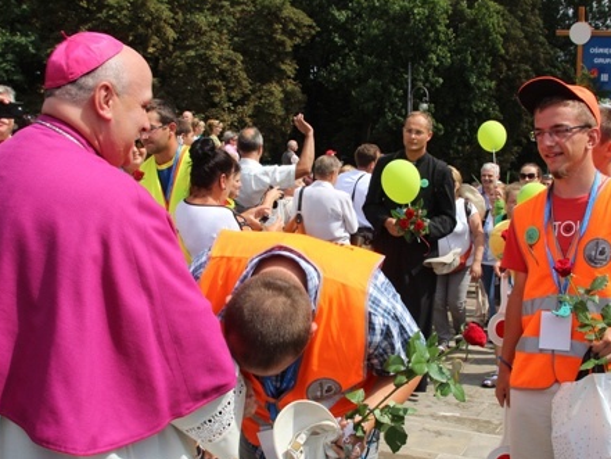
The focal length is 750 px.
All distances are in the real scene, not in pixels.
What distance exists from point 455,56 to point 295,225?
3188cm

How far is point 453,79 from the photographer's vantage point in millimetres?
36760

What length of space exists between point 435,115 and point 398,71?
9.55 ft

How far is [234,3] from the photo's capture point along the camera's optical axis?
34353mm

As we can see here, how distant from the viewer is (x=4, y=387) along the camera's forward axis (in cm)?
161

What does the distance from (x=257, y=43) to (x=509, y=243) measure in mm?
32035

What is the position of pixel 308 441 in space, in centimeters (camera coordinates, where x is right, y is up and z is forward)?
(1, -61, 217)

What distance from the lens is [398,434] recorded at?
2188 mm

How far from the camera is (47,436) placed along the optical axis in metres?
1.55

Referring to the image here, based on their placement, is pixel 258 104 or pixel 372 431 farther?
pixel 258 104

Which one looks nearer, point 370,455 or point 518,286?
point 370,455

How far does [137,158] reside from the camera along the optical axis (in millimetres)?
4398

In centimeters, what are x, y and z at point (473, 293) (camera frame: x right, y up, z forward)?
(287, -109, 1271)

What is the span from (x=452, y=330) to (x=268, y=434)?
528cm

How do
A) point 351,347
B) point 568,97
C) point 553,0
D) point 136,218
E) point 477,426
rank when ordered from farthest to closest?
point 553,0 → point 477,426 → point 568,97 → point 351,347 → point 136,218

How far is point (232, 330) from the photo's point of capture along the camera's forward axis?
2.01m

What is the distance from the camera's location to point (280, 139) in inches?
1365

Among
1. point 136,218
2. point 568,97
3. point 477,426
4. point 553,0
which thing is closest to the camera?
point 136,218

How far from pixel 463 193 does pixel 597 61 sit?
6224mm

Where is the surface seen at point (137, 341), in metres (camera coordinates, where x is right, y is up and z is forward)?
(-0.36, -0.24, 1.62)

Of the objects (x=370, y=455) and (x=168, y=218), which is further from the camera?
(x=370, y=455)

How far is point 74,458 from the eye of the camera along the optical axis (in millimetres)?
1648

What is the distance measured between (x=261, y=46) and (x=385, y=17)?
6785 mm
